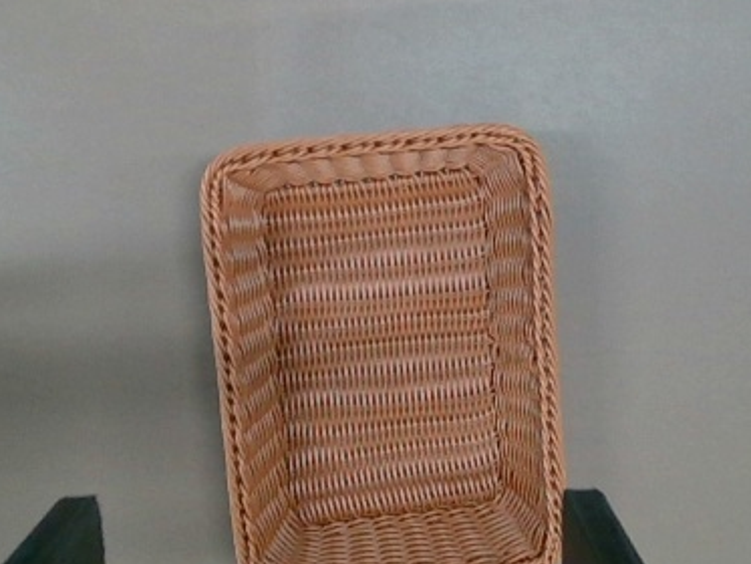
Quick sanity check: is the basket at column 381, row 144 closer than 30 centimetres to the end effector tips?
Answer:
no
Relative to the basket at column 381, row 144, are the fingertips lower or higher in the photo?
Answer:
lower
